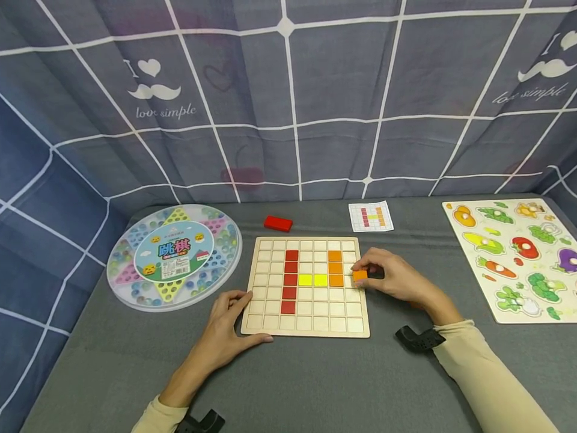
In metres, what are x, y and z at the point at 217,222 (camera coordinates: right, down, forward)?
(-0.164, 0.015, 0.645)

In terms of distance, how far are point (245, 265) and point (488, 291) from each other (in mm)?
460

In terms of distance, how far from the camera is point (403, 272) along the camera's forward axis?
44.5 cm

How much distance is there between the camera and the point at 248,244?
0.608m

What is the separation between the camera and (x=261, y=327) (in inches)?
19.28

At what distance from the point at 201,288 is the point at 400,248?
1.363ft

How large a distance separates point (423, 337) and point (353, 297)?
0.131 meters

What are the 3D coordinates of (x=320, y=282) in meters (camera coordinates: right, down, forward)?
(0.061, 0.142, 0.536)

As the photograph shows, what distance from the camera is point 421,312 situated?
481 mm

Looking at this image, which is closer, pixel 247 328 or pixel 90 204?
pixel 247 328

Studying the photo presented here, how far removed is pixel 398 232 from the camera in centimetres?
60.9

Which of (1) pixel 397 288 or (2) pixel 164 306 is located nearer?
(1) pixel 397 288

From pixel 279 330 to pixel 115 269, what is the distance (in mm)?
374

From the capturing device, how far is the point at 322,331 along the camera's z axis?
47.8cm

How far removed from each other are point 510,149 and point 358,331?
1.623 feet

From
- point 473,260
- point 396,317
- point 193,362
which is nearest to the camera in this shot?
point 193,362

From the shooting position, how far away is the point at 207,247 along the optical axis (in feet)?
1.965

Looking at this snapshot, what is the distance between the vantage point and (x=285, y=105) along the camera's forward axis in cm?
47.7

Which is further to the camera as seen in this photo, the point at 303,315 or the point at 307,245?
the point at 307,245

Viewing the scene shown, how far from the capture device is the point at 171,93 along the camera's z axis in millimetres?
466

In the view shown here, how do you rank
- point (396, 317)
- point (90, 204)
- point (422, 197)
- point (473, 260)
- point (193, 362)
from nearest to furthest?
point (193, 362), point (396, 317), point (473, 260), point (90, 204), point (422, 197)

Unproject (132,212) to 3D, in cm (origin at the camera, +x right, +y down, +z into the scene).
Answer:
(-38.8, -1.0, 69.5)

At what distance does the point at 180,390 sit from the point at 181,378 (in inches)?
0.63
